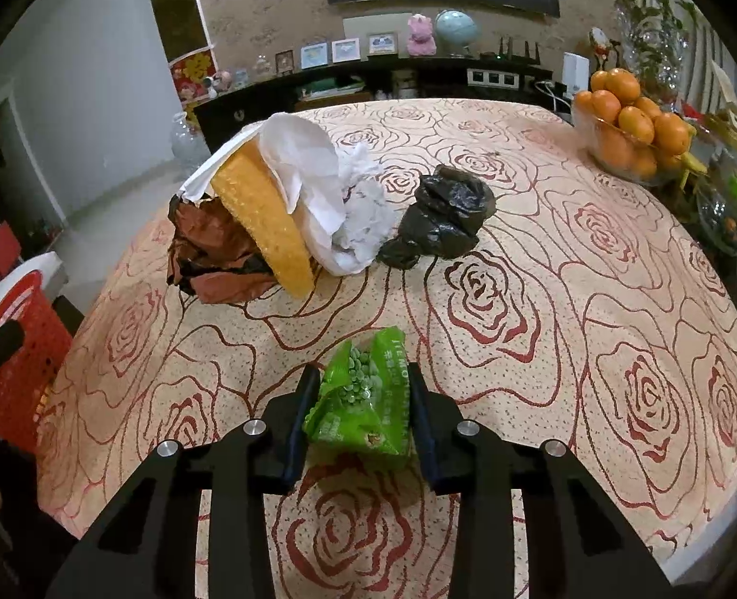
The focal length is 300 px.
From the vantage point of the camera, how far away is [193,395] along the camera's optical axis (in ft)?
0.458

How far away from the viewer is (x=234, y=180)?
0.107m

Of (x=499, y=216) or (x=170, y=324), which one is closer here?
(x=170, y=324)

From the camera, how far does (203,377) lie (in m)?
0.147

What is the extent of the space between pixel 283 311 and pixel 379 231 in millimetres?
76

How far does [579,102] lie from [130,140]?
8.543 ft

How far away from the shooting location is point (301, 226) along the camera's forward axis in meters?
0.137

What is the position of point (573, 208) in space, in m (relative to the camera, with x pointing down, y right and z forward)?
(-0.082, 0.184, 0.210)

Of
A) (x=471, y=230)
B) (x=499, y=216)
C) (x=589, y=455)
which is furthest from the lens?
(x=499, y=216)

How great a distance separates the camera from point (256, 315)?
17.2 centimetres

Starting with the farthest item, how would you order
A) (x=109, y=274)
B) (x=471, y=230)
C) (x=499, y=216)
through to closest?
(x=109, y=274)
(x=499, y=216)
(x=471, y=230)

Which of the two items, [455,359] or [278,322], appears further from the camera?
[278,322]

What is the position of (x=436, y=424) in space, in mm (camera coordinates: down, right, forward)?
(37, 20, 81)

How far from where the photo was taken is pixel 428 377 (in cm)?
13.5

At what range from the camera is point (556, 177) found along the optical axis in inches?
9.73

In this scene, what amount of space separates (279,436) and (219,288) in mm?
114

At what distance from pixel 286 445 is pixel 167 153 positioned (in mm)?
2399

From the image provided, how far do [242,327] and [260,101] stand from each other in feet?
4.441

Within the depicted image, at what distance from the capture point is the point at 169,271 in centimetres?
17.0

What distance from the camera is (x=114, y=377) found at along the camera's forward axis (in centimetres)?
15.1

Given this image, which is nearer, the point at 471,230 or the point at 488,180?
the point at 471,230

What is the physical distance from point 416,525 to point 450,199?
157 millimetres

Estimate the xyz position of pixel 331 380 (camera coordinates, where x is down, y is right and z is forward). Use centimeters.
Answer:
(2.8, -1.3, 10.0)
